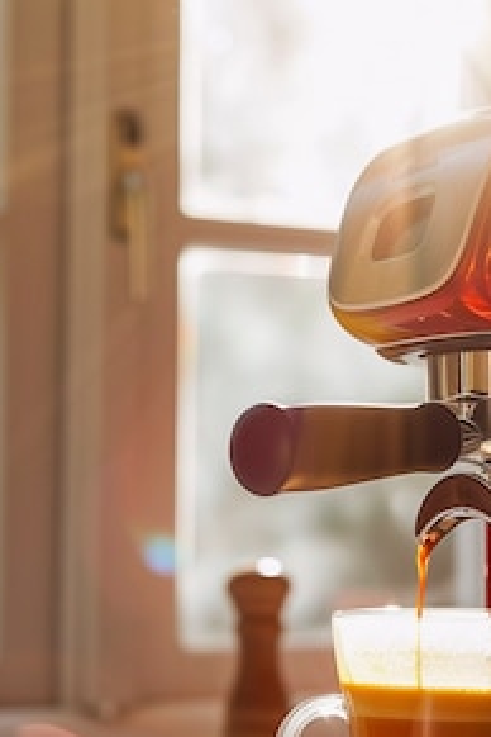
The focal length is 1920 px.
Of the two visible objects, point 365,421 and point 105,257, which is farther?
point 105,257

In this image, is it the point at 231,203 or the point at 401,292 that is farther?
the point at 231,203

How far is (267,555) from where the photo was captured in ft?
5.71

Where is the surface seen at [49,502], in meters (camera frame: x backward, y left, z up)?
(-1.61, 0.16, -0.11)

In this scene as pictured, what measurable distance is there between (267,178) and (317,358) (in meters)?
0.17

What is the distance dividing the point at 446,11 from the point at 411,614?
1107 millimetres

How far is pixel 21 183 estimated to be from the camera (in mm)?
1614

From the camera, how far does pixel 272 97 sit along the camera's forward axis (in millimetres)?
1757

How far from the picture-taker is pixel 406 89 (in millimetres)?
1822

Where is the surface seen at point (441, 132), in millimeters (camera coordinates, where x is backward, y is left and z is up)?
(-815, -83, 100)

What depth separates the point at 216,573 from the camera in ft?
5.60

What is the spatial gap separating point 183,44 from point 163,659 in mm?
535

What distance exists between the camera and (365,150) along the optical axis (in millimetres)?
1812

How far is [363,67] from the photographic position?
181 centimetres

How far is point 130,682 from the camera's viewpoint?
62.7 inches

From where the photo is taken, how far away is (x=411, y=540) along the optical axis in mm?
1818

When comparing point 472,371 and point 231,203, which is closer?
point 472,371

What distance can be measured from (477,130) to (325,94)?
101cm

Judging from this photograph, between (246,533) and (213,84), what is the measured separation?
404mm

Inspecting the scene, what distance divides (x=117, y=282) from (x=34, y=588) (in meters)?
0.27

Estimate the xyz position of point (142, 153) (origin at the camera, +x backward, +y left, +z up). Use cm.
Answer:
(-163, 9, 18)
